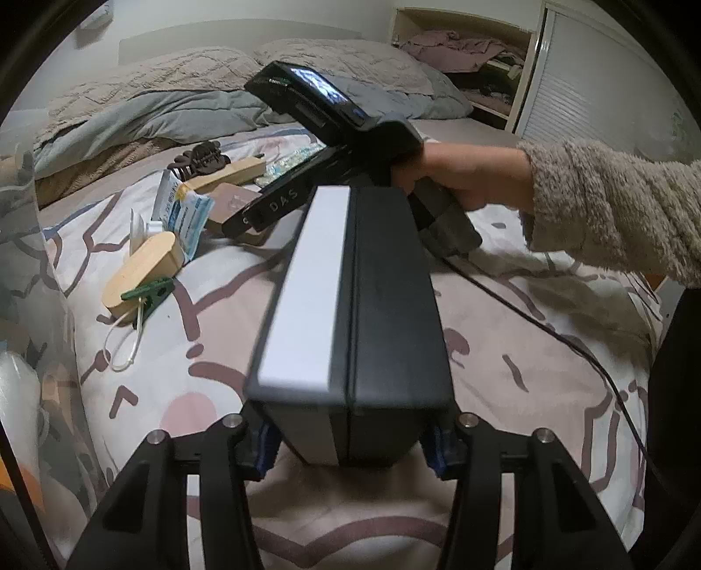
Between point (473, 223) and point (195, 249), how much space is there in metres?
0.314

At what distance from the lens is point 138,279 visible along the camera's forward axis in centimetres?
16.8

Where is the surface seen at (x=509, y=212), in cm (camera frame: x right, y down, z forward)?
(24.8, -13.6, 34.4)

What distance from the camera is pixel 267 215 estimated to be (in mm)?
168

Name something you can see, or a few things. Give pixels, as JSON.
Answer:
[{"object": "black cable", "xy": [524, 315]}, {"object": "fluffy sleeve", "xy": [592, 211]}]

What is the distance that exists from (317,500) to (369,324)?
0.337 ft

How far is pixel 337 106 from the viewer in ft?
0.433

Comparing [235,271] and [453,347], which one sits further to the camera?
[235,271]

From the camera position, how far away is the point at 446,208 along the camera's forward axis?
0.635 ft

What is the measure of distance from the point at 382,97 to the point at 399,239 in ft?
3.053

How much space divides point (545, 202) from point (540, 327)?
4.36 inches

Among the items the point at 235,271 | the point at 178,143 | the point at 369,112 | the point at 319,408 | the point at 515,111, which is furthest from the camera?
the point at 515,111

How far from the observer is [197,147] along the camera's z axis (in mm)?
248

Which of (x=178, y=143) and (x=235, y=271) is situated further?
(x=178, y=143)

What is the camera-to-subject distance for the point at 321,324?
0.071 m

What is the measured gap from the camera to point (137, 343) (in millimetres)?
154

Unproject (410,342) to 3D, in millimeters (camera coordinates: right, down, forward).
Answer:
(16, 11, 69)

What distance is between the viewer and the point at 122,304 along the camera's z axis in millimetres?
155
